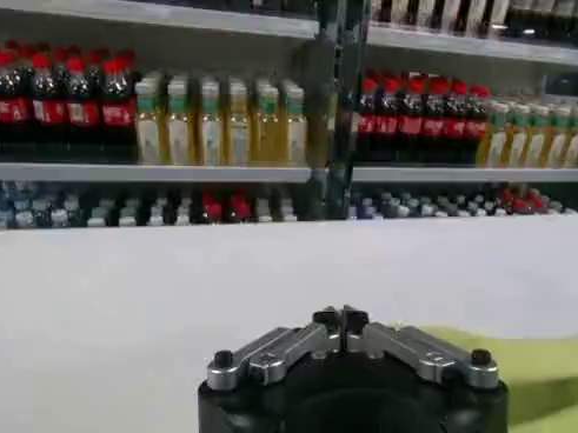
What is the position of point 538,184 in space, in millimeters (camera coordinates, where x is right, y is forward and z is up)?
(979, 1452, 127)

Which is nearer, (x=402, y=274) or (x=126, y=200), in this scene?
(x=402, y=274)

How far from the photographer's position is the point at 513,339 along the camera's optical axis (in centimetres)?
33.4

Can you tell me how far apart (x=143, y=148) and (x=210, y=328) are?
29.25 inches

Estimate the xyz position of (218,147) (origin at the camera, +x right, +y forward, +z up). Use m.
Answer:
(-0.176, 1.000, 0.174)

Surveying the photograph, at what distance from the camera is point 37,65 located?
88.7 centimetres

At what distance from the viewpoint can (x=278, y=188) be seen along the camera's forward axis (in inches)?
48.93

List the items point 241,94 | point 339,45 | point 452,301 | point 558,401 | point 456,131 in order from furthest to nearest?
point 456,131 → point 241,94 → point 339,45 → point 452,301 → point 558,401

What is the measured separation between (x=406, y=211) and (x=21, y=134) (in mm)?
1000

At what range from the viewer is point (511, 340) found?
33.0 centimetres

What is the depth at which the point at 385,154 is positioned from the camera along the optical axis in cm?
109.9

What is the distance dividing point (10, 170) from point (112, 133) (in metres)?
0.226

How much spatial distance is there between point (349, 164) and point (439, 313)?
639 mm

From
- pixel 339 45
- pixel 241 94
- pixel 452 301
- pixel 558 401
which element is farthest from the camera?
pixel 241 94

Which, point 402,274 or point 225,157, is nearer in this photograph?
point 402,274

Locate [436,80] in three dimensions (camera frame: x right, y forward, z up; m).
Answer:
(0.446, 1.148, 0.411)

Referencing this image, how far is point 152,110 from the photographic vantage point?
95.0 cm

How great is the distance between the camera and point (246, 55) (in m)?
1.224

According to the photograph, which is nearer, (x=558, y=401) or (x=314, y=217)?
(x=558, y=401)

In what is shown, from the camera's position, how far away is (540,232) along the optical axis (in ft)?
1.862

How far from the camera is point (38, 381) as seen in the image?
27.7cm

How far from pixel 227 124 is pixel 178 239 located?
0.571m

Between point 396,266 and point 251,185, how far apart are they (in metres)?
0.812
